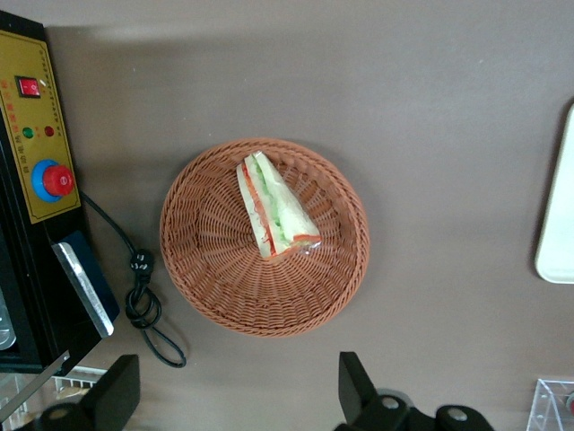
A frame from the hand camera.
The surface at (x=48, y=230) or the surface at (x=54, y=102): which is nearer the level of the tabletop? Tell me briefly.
Of the surface at (x=48, y=230) and the surface at (x=54, y=102), the surface at (x=54, y=102) is lower.
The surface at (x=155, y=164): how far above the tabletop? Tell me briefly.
Relative to the tabletop, the height of the surface at (x=155, y=164) is 0.0 cm.
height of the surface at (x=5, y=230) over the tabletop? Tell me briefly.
Measured up from the tabletop, the surface at (x=5, y=230) is at 15.0 cm.
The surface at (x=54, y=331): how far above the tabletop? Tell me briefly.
Measured up from the tabletop, the surface at (x=54, y=331) is at 12.6 cm.
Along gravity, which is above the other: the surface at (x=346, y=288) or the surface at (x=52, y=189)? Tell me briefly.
Of the surface at (x=346, y=288) and the surface at (x=52, y=189), the surface at (x=52, y=189) is higher.
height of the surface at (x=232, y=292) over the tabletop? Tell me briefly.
The surface at (x=232, y=292) is 1.9 cm above the tabletop.
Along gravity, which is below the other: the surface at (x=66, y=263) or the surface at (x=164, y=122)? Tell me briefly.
Of the surface at (x=66, y=263) and the surface at (x=164, y=122), the surface at (x=164, y=122) is lower.
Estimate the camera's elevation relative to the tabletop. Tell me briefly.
The lens's height over the tabletop is 49.9 cm.
